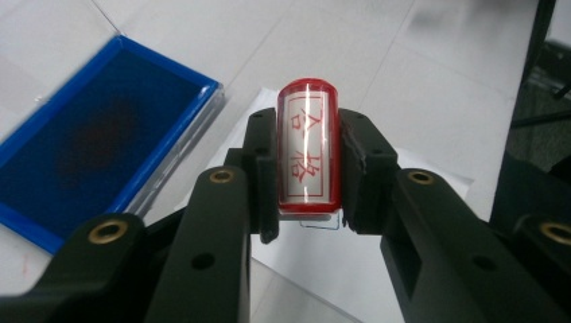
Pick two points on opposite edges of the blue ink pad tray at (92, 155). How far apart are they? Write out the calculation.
True size ≈ 13.2 cm
Edges: (28, 239), (162, 56)
Size in the image = √((162 − 28)² + (239 − 56)²) = 227 px
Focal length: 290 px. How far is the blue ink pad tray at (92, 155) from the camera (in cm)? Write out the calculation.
Distance from the camera = focal length × true size ÷ size in the image = 290 × 13.2 ÷ 227 = 16.9 cm
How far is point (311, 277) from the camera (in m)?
0.166
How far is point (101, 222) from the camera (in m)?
0.064
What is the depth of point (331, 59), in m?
0.231
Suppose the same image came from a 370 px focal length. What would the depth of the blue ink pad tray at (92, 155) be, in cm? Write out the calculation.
Distance from the camera = focal length × true size ÷ size in the image = 370 × 13.2 ÷ 227 = 21.5 cm
